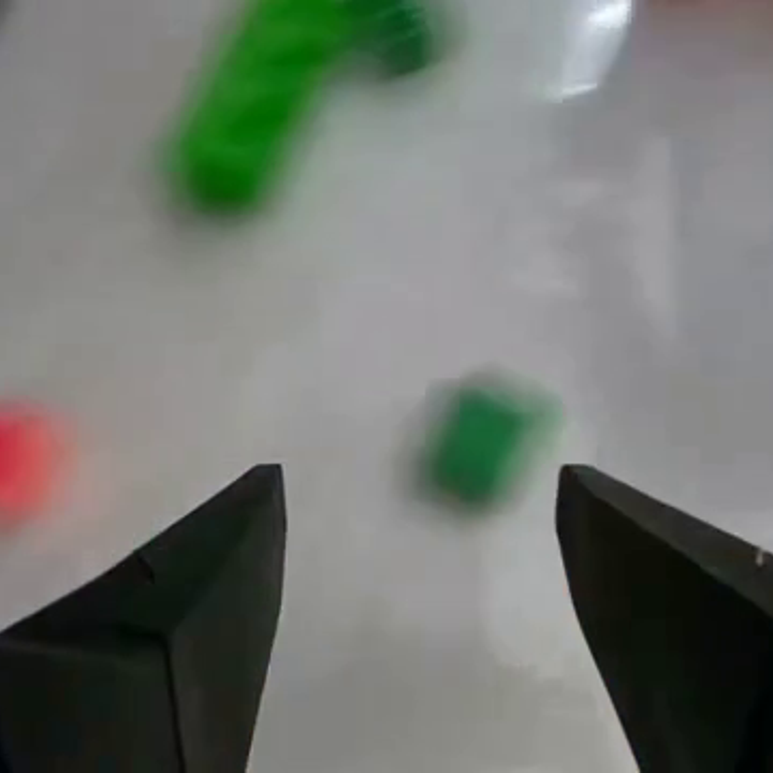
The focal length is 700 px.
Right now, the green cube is 10.1 centimeters from the gripper tips.
